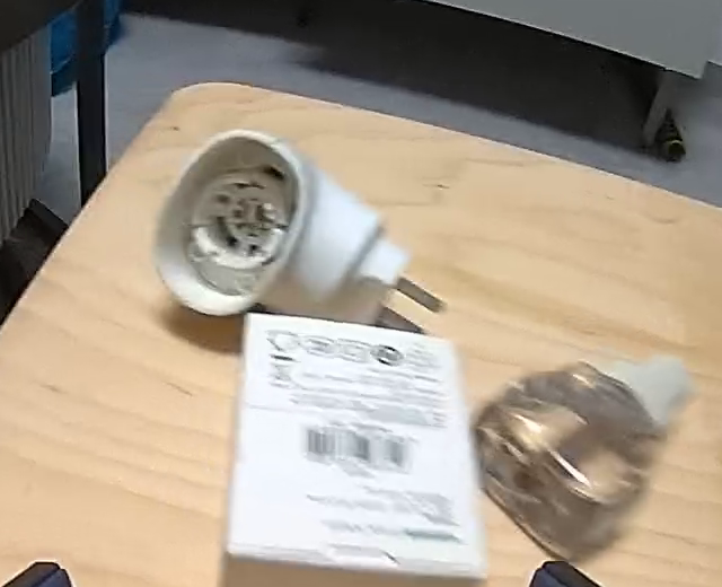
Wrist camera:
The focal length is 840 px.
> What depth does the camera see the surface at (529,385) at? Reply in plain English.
The z-distance from the camera to the surface at (529,385) is 22.8 cm.
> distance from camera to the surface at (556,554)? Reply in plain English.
The distance from the camera to the surface at (556,554) comes out to 21.6 cm.
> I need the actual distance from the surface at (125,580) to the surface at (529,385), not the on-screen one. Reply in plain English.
In the real scene, the surface at (125,580) and the surface at (529,385) are separated by 11.9 cm, point to point.
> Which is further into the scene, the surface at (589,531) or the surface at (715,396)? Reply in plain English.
Of the surface at (589,531) and the surface at (715,396), the one with the larger depth is the surface at (715,396).
